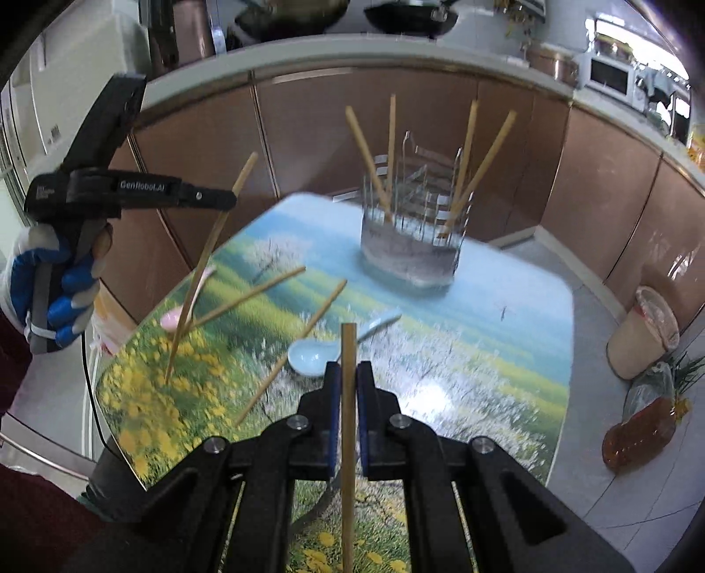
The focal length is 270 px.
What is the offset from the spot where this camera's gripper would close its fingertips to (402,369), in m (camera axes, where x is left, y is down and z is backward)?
(-0.059, 0.045, -0.163)

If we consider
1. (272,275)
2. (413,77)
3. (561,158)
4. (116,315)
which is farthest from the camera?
(561,158)

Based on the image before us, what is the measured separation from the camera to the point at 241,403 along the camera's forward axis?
275 millimetres

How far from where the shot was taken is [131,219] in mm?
433

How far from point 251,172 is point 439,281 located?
433 mm

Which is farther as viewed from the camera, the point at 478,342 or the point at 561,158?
the point at 561,158

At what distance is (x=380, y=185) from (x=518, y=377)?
0.298m

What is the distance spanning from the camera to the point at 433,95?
495mm

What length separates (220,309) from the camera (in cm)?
36.6

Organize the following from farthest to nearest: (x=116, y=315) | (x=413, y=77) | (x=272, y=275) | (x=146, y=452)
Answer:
(x=116, y=315), (x=413, y=77), (x=272, y=275), (x=146, y=452)

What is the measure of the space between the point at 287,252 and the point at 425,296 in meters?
0.235

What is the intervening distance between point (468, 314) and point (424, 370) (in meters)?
0.103

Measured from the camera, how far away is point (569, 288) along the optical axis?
1.117ft

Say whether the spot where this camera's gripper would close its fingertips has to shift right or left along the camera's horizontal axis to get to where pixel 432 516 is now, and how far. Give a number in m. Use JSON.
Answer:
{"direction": "right", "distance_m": 0.017}

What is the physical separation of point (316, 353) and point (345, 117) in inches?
19.09

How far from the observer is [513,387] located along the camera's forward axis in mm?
258

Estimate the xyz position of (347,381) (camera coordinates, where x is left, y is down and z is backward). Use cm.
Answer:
(0.0, 3.8, -11.8)

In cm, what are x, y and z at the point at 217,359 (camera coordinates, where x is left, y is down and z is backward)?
(16.9, 8.1, -31.3)

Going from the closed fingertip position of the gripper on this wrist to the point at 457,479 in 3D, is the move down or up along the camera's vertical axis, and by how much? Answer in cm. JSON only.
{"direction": "down", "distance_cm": 1.8}

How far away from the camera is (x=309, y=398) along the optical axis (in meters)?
0.094

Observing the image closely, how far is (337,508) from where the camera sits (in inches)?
7.68

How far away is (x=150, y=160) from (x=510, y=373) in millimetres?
697

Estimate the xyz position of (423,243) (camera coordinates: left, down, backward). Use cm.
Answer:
(-9.1, -6.4, -31.5)

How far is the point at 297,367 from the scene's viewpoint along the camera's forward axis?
272 mm

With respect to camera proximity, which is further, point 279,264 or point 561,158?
point 561,158

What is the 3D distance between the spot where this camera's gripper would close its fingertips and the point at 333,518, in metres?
0.180

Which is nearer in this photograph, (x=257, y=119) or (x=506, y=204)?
(x=257, y=119)
